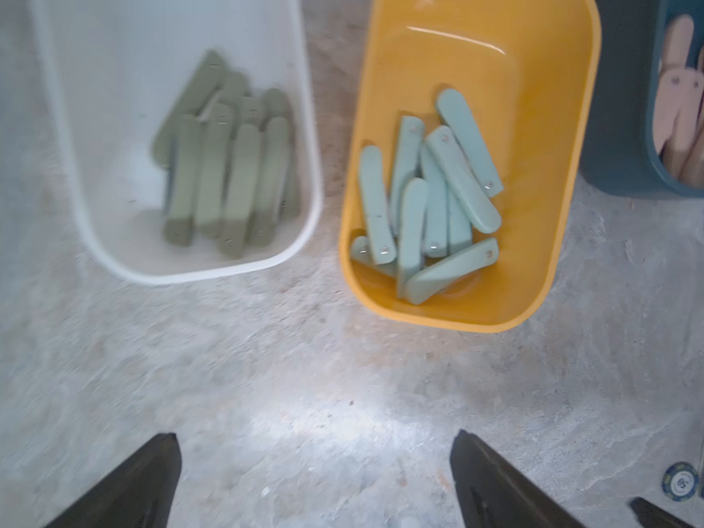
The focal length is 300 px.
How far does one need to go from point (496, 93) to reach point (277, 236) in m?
0.22

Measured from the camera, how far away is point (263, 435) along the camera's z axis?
26.5cm

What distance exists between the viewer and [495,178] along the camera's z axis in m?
0.28

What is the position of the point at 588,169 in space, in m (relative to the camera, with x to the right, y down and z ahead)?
(0.213, -0.080, 0.302)

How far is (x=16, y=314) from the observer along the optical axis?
0.22 meters

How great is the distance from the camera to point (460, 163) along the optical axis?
0.869ft

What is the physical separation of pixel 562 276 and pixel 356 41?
28.0 cm

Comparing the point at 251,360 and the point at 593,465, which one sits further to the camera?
the point at 593,465

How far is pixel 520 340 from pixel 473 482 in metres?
0.26

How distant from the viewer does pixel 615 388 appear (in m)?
0.33

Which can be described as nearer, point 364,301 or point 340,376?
point 364,301

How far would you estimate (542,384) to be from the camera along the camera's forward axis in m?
0.32

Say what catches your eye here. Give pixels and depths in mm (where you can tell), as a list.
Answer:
- yellow box [523, 137]: 277 mm
- dark blue box [619, 114]: 262 mm
- white box [111, 114]: 219 mm
- light teal knives [431, 196]: 264 mm
- olive-green knives [214, 174]: 228 mm
- peach-pink knives [692, 114]

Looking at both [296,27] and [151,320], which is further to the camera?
[151,320]

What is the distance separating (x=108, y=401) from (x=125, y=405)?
0.01 metres

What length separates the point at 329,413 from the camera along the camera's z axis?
0.28 metres

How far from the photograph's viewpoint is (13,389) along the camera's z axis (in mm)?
220

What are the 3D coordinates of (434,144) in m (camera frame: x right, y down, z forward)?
(0.065, -0.091, 0.256)
